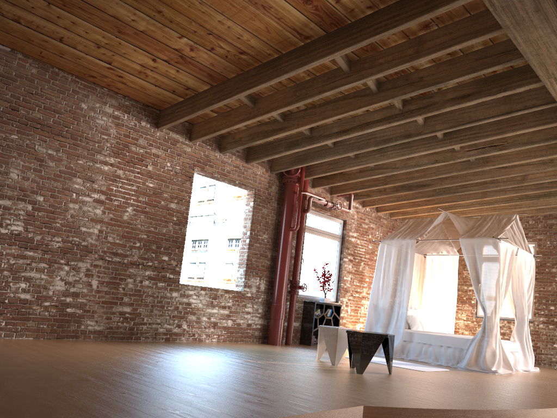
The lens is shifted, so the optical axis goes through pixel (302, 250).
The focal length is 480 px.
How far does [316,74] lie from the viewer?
19.1ft

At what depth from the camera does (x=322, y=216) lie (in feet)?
32.8

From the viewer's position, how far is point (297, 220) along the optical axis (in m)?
8.64

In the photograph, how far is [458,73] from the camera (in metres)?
5.20

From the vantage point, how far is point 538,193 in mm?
9521

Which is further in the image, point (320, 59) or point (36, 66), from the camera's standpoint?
point (36, 66)

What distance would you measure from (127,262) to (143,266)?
26cm

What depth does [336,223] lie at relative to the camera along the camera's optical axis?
408 inches

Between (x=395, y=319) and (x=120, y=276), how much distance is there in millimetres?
4686

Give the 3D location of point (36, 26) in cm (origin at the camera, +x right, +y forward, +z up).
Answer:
(-289, 518, 241)

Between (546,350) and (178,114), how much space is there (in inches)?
341

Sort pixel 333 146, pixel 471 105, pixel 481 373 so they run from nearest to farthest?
pixel 471 105
pixel 481 373
pixel 333 146

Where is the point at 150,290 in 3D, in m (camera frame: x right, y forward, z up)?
(-2.21, 6.99, -0.59)

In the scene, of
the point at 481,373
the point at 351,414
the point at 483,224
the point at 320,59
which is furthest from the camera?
the point at 483,224

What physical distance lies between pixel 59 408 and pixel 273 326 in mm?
5861

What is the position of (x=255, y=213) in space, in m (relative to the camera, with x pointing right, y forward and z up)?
(-0.83, 8.51, 0.66)

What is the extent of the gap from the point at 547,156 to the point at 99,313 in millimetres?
6865

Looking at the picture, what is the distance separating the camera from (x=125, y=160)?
6719 millimetres

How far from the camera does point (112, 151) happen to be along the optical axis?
6570 millimetres

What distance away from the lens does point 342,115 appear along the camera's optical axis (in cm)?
625

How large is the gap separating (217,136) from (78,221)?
2.69 m

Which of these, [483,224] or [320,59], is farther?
[483,224]

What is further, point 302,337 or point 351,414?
point 302,337
